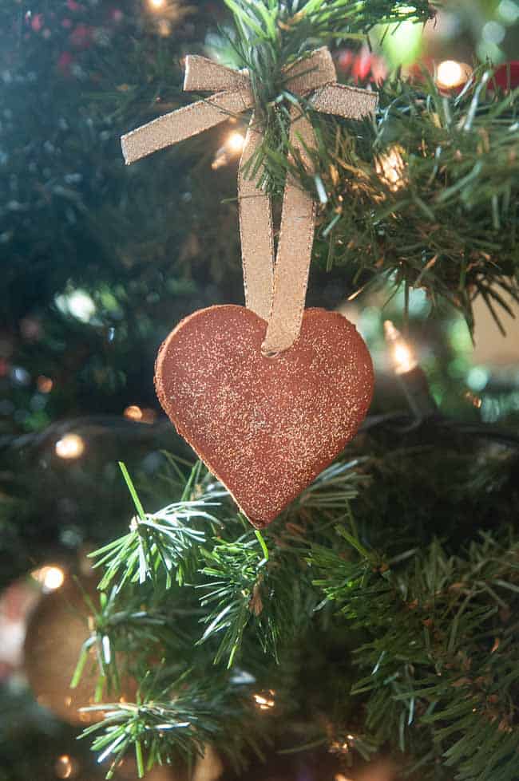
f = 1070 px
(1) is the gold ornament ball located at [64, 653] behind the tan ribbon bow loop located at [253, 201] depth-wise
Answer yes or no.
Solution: Yes
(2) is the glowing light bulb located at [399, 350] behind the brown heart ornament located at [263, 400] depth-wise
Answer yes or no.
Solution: Yes
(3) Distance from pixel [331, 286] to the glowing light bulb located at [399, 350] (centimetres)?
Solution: Somewhere around 3.6 cm.
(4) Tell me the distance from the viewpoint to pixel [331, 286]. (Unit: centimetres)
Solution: 40.1 cm.
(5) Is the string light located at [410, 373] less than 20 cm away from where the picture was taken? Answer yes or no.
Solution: No
